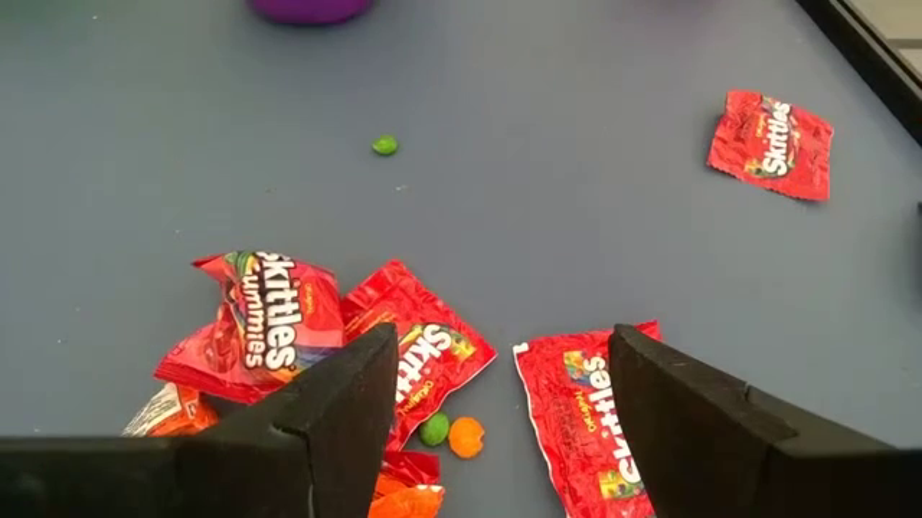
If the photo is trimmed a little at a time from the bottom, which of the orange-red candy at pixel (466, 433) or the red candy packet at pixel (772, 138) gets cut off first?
the orange-red candy

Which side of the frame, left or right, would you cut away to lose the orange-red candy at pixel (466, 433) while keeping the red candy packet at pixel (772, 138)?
left

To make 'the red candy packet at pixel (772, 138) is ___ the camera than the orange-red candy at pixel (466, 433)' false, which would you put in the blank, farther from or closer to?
closer to

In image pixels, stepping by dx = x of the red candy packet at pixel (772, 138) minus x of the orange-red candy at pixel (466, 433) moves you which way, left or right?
right

